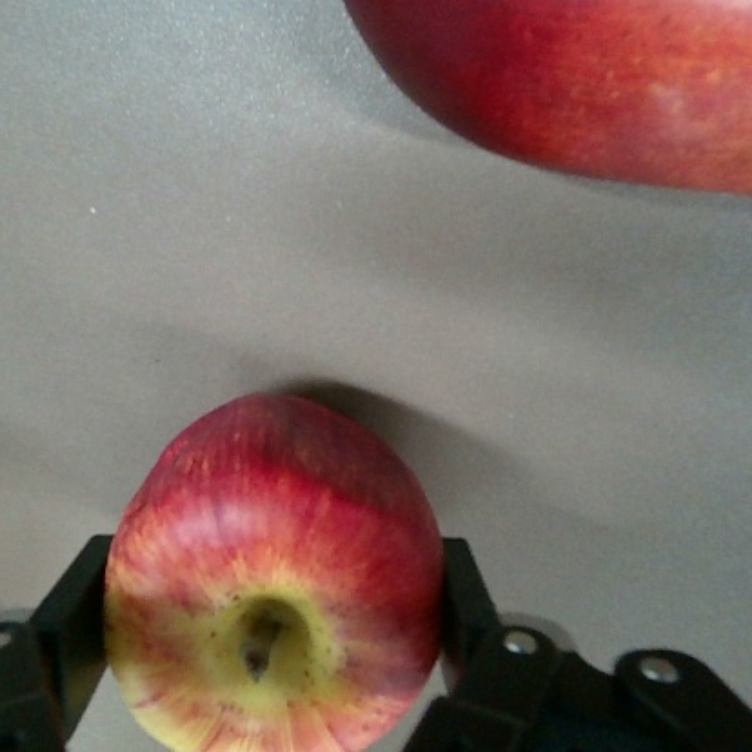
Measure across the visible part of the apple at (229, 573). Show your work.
Real size ≈ 6.4 cm
Edges: (106, 573), (442, 573)
Size in pixels = 442 - 106 = 336 px
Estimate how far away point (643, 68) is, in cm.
10.0
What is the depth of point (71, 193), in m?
0.176
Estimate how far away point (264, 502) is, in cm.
12.5
